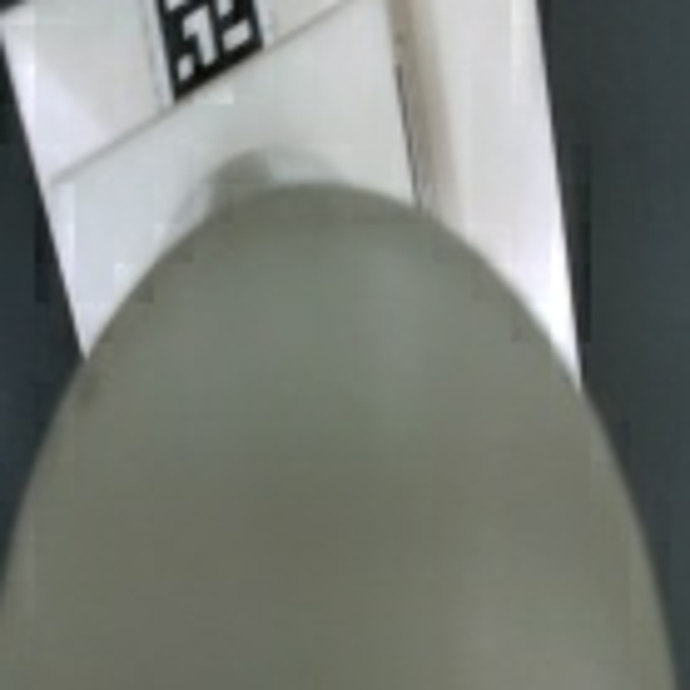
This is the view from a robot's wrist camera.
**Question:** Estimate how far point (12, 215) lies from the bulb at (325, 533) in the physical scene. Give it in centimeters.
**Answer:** about 14 cm

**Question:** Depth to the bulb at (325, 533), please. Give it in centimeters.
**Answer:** about 7 cm

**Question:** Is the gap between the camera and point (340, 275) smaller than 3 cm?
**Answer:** no

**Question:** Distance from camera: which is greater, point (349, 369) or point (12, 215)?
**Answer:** point (12, 215)

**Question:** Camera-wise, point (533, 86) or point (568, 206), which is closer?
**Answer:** point (533, 86)

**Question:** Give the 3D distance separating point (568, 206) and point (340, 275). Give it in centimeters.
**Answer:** about 15 cm

